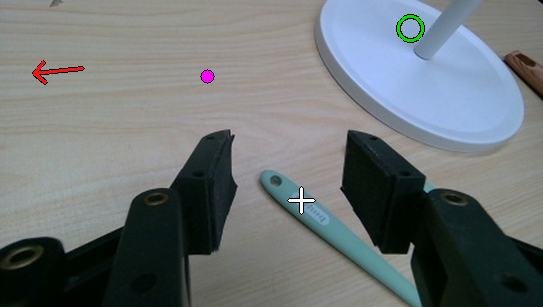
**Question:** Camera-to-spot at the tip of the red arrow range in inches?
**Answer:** Close to 6.4 inches.

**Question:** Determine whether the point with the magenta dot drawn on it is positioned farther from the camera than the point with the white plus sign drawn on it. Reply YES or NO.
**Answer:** YES

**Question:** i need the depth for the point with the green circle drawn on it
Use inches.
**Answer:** 11.1 inches from the camera.

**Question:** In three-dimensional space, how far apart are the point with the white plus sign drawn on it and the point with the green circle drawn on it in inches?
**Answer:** Just about 9.4 inches.

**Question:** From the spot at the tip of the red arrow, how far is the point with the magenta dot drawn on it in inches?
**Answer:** That's roughly 4.0 inches.

